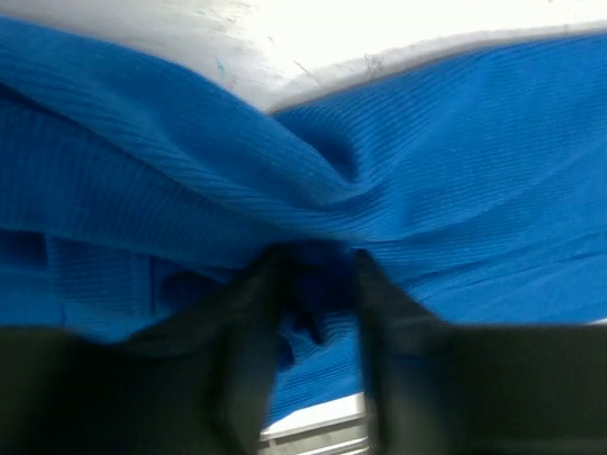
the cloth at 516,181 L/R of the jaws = right
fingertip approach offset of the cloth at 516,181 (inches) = 0.8
